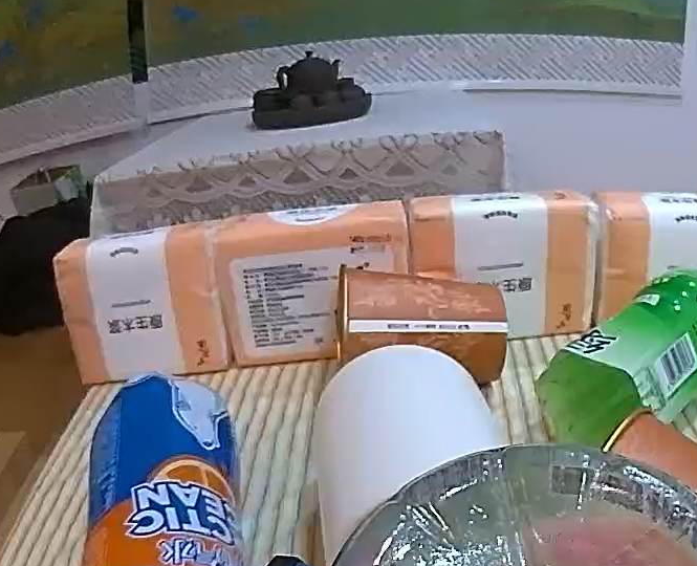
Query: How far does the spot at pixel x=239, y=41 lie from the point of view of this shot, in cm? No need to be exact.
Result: 165 cm.
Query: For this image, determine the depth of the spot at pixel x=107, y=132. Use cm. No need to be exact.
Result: 172 cm.
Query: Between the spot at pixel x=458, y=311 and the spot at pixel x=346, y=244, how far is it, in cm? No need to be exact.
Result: 8 cm.
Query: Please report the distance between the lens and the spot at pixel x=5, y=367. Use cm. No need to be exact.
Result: 120 cm.
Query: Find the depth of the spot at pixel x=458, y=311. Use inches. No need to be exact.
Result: 13 in.
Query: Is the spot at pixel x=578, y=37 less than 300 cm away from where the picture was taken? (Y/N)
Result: Y.
